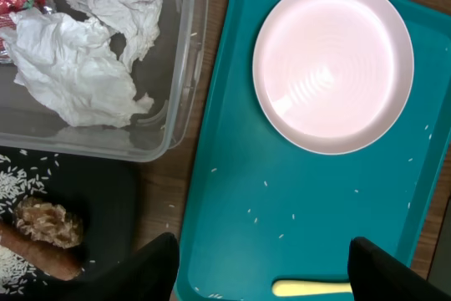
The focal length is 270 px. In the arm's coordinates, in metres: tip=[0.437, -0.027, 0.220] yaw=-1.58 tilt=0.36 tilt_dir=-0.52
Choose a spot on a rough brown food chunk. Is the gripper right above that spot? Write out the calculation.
Rough brown food chunk: at (51, 225)
Spot straight below the gripper: (228, 152)
Gap right in the picture ≈ -0.179 m
Gap up in the picture ≈ -0.070 m
Picture right, in the arm's axes = (cos(yaw), sin(yaw)) = (cos(-1.58), sin(-1.58)) = (-0.009, -1.000)
Picture up, in the arm's axes = (-sin(yaw), cos(yaw)) = (1.000, -0.009)
Move = gap right × picture right + gap up × picture up = -0.179 × (-0.009, -1.000) + (-0.070) × (1.000, -0.009) = (-0.068, 0.180) m
Target = tip + move = (0.437, -0.027) + (-0.068, 0.180) = (0.369, 0.153) m
Length of the move = √((-0.068)² + 0.180²) = 0.192 m
Lined up (within 0.02 m)? 0.192 ≥ 0.02, so no
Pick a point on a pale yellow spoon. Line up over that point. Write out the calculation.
Pale yellow spoon: at (286, 288)
Spot straight below the gripper: (228, 152)
Gap right in the picture ≈ 0.073 m
Gap up in the picture ≈ -0.174 m
Picture right, in the arm's axes = (cos(yaw), sin(yaw)) = (cos(-1.58), sin(-1.58)) = (-0.009, -1.000)
Picture up, in the arm's axes = (-sin(yaw), cos(yaw)) = (1.000, -0.009)
Move = gap right × picture right + gap up × picture up = 0.073 × (-0.009, -1.000) + (-0.174) × (1.000, -0.009) = (-0.175, -0.071) m
Target = tip + move = (0.437, -0.027) + (-0.175, -0.071) = (0.262, -0.098) m
Length of the move = √((-0.175)² + (-0.071)²) = 0.189 m
Lined up already (within 0.02 m)? 0.189 ≥ 0.02, so no
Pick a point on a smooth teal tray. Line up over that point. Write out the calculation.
Smooth teal tray: at (236, 256)
Spot straight below the gripper: (228, 152)
Gap right in the picture ≈ 0.010 m
Gap up in the picture ≈ -0.129 m
Picture right, in the arm's axes = (cos(yaw), sin(yaw)) = (cos(-1.58), sin(-1.58)) = (-0.009, -1.000)
Picture up, in the arm's axes = (-sin(yaw), cos(yaw)) = (1.000, -0.009)
Move = gap right × picture right + gap up × picture up = 0.010 × (-0.009, -1.000) + (-0.129) × (1.000, -0.009) = (-0.129, -0.009) m
Target = tip + move = (0.437, -0.027) + (-0.129, -0.009) = (0.308, -0.036) m
Length of the move = √((-0.129)² + (-0.009)²) = 0.129 m
Lined up already (within 0.02 m)? 0.129 ≥ 0.02, so no
